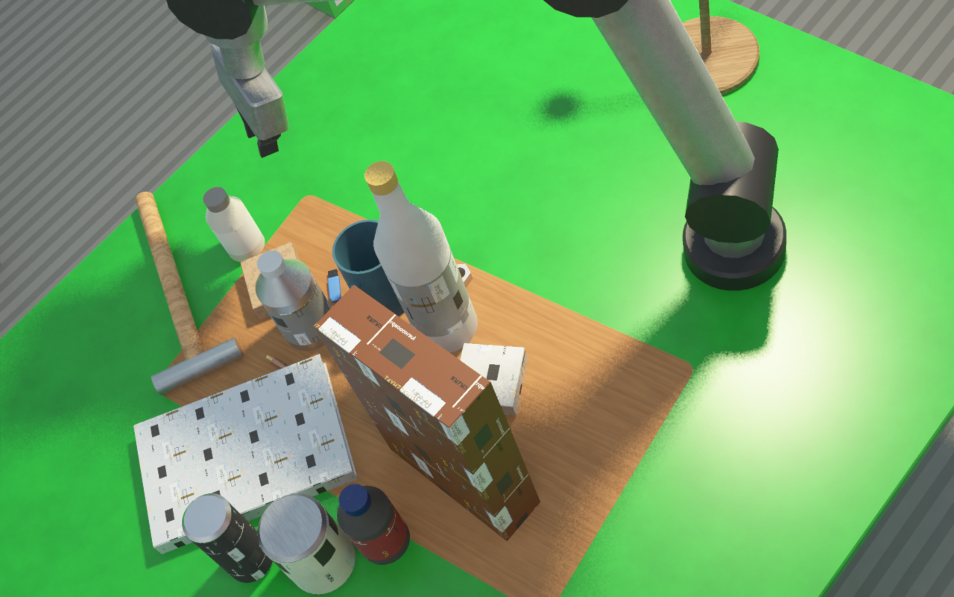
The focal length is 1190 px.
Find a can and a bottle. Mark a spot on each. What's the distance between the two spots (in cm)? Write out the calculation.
Can: pixel (306, 543), depth ~ 119.3 cm
Bottle: pixel (373, 524), depth ~ 120.9 cm
Offset across the image ~ 6.7 cm
Depth offset = 120.9 - 119.3 = 1.6 cm
Distance = sqrt(offset across the image**2 + depth offset**2) = sqrt(6.7**2 + 1.6**2) = 6.9 cm
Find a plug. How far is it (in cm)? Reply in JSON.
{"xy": [276, 362], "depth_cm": 143.7}
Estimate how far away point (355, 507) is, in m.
1.191
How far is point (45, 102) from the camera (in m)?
2.858
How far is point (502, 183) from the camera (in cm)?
152.2
